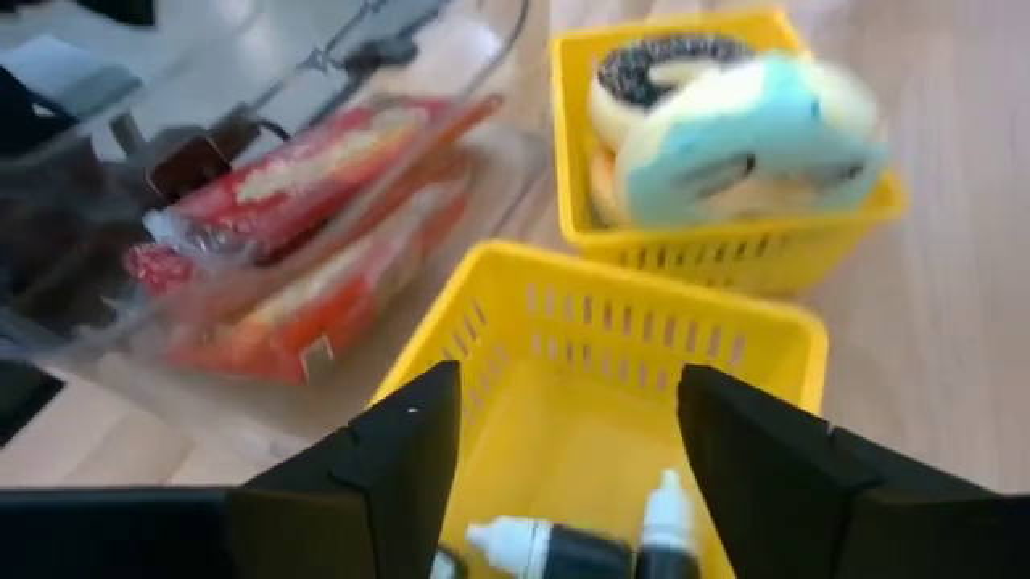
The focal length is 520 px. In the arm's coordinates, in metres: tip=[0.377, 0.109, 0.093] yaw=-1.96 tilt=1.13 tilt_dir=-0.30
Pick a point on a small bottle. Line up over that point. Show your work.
Small bottle: pixel (538, 549)
Going straight down, the gripper lands at: (591, 520)
Offset right in the picture ≈ -0.015 m
Offset up in the picture ≈ -0.014 m
Picture right, in the arm's axes = (cos(yaw), sin(yaw)) = (cos(-1.96), sin(-1.96)) = (-0.379, -0.925)
Picture up, in the arm's axes = (-sin(yaw), cos(yaw)) = (0.925, -0.379)
Move = offset right × picture right + offset up × picture up = -0.015 × (-0.379, -0.925) + (-0.014) × (0.925, -0.379) = (-0.007, 0.019) m
New position = tip + move = (0.377, 0.109) + (-0.007, 0.019) = (0.370, 0.128) m
Distance to move = √((-0.007)² + 0.019²) = 0.02025 m
Lined up before moving (within 0.02 m)? 0.02025 ≥ 0.02, so no
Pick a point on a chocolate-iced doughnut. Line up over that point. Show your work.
Chocolate-iced doughnut: pixel (628, 90)
Going straight down, the gripper lands at: (591, 520)
Offset right in the picture ≈ 0.033 m
Offset up in the picture ≈ 0.144 m
Picture right, in the arm's axes = (cos(yaw), sin(yaw)) = (cos(-1.96), sin(-1.96)) = (-0.379, -0.925)
Picture up, in the arm's axes = (-sin(yaw), cos(yaw)) = (0.925, -0.379)
Move = offset right × picture right + offset up × picture up = 0.033 × (-0.379, -0.925) + 0.144 × (0.925, -0.379) = (0.121, -0.085) m
New position = tip + move = (0.377, 0.109) + (0.121, -0.085) = (0.498, 0.024) m
Distance to move = √(0.121² + (-0.085)²) = 0.148 m
Lined up before moving (within 0.02 m)? 0.148 ≥ 0.02, so no
